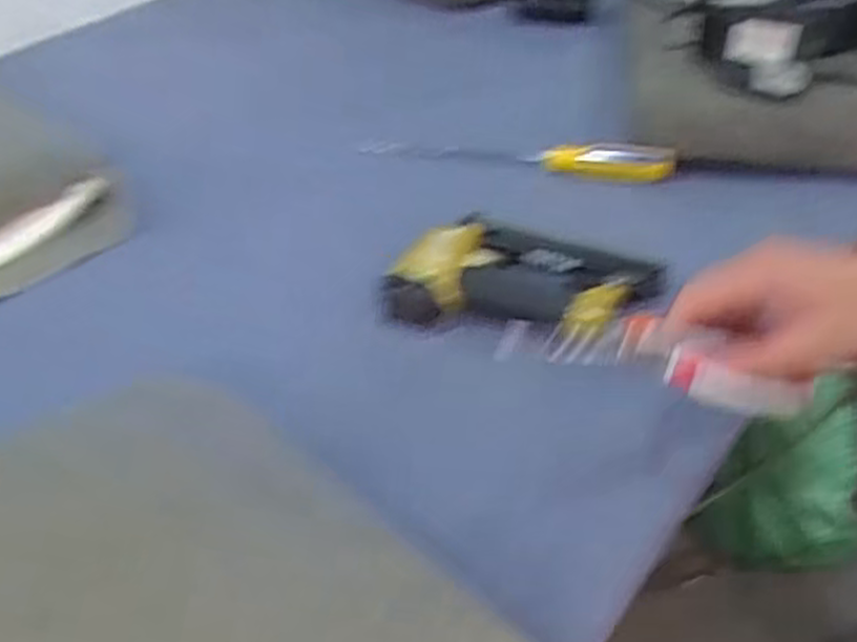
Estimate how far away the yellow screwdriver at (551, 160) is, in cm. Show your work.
Edges: (359, 152), (677, 156)
Physical span across the line of sight: about 31.0 cm
Apparent span = sqrt((677 - 359)^2 + (156 - 152)^2) = 318 px
Focal length: about 830 px
Distance from the camera = focal length * physical span / apparent span = 830 * 31.0 / 318 = 80.9 cm
